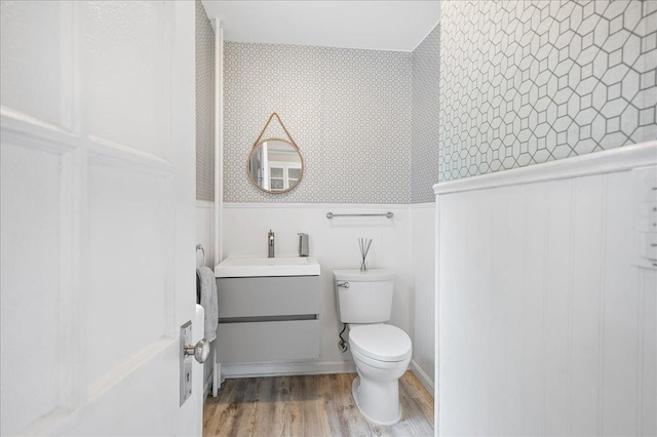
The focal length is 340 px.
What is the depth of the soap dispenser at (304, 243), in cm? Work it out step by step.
Edge pixels: (303, 232), (304, 257)
Real span ≈ 18.0 cm
Span in the image = √((304 - 303)² + (257 - 232)²) = 25 px
Distance = focal length · real span / span in the image = 340 · 18.0 / 25 = 244.8 cm
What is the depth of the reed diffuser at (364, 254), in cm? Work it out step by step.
Edge pixels: (365, 237), (365, 271)
Real span ≈ 25.8 cm
Span in the image = 271 - 237 = 34 px
Distance = focal length · real span / span in the image = 340 · 25.8 / 34 = 258.0 cm
